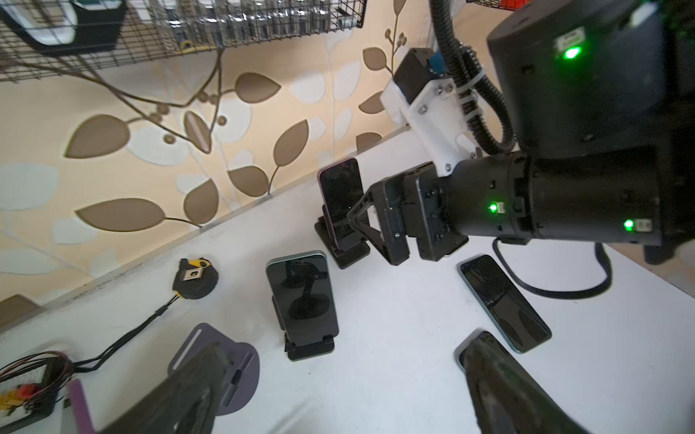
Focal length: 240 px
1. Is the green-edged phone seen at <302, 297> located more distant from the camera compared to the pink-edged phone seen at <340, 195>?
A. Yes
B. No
B
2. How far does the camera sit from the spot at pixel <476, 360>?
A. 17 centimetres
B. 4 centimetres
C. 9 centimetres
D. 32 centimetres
C
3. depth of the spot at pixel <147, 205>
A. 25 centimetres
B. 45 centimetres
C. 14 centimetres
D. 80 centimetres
B
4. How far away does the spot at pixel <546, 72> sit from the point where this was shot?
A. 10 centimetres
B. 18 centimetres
A
